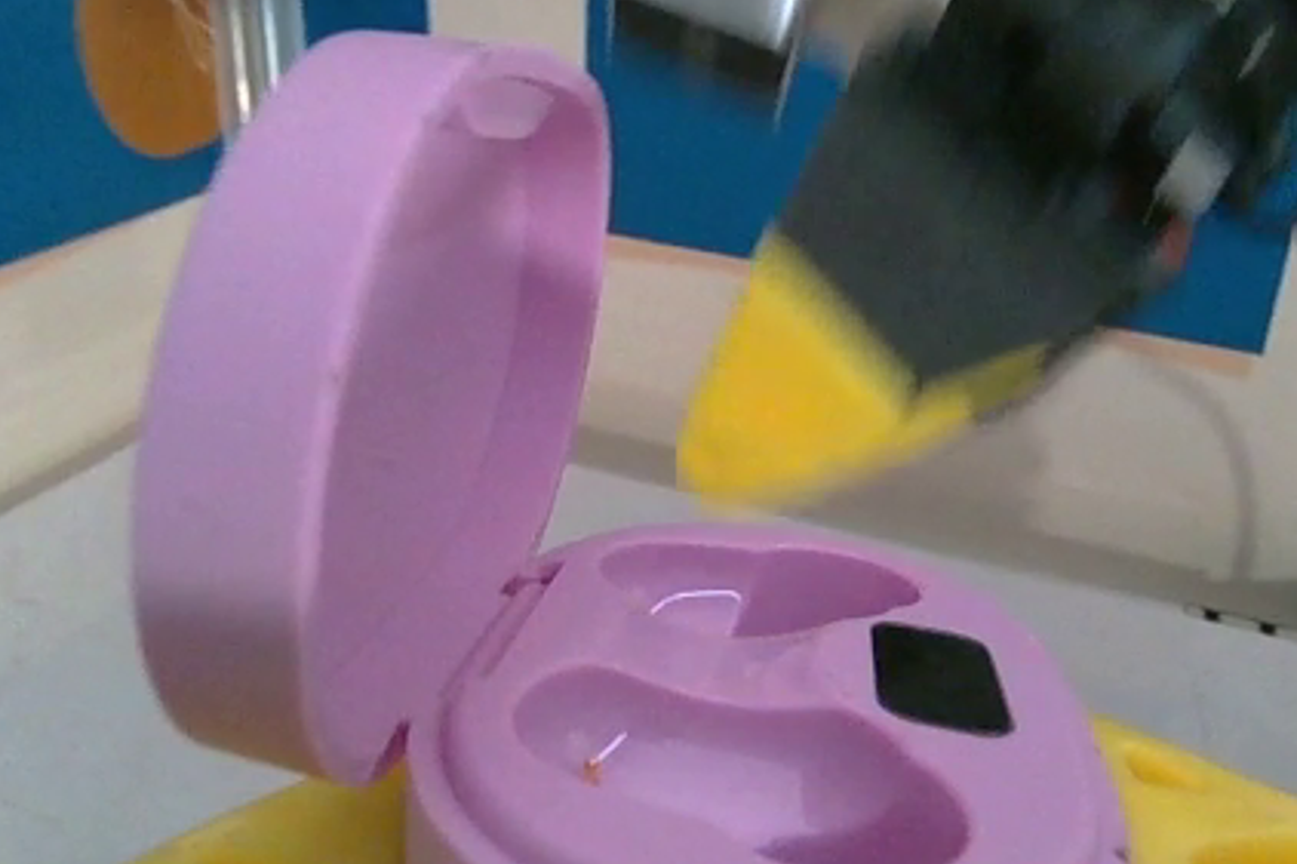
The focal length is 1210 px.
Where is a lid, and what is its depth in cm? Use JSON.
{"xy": [385, 459], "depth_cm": 7.6}
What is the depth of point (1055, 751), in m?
0.072
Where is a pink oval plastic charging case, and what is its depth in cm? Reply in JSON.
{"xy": [766, 807], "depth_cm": 7.1}
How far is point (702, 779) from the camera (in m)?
0.072
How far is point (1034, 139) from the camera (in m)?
0.208
